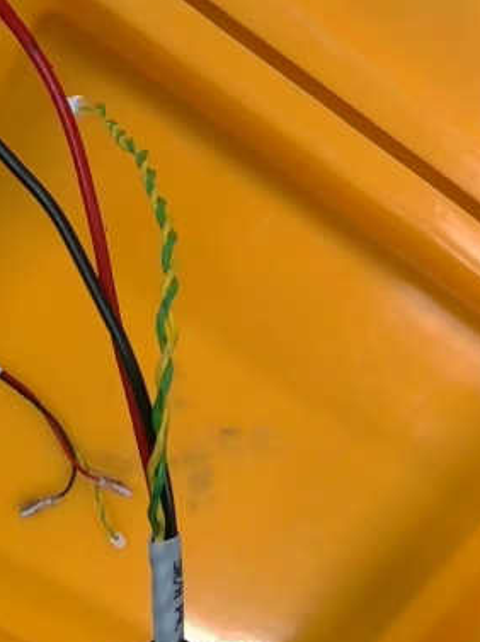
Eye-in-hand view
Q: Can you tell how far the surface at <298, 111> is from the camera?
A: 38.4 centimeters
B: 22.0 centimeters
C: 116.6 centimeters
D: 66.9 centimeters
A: B
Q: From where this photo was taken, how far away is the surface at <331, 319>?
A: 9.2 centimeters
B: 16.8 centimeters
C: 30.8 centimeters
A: C
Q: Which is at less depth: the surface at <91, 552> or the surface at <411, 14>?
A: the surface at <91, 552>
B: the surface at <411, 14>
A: B
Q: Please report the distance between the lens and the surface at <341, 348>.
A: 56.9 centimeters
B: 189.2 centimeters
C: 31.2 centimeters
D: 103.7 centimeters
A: C
